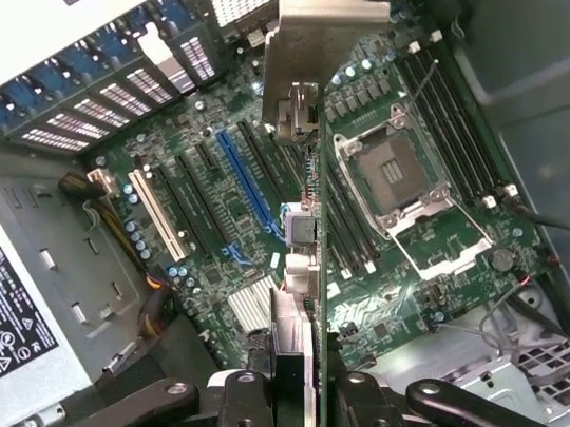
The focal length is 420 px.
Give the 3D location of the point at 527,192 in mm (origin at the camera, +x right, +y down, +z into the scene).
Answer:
(208, -18, 363)

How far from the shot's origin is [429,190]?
0.366 m

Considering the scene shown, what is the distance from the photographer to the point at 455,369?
0.389m

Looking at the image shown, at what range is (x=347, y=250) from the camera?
0.366 meters

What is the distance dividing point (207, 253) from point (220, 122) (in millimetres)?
114

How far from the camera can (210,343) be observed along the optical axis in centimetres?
36.9

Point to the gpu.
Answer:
(316, 179)

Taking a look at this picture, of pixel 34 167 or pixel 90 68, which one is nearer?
pixel 90 68

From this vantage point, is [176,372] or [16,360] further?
[176,372]

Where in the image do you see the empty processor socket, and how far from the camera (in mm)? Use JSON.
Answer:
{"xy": [390, 174], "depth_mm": 366}

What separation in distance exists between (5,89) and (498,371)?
370 mm

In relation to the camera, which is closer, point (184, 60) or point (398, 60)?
point (184, 60)

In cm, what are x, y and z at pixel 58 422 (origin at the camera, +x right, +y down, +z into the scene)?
(-12.8, 11.8, 22.5)

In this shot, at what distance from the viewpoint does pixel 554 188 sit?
0.325 metres

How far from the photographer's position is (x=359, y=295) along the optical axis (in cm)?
37.1

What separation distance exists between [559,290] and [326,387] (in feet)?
1.194

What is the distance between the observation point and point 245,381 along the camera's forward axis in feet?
0.340

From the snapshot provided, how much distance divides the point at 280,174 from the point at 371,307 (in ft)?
0.470

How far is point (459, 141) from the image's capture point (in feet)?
1.199
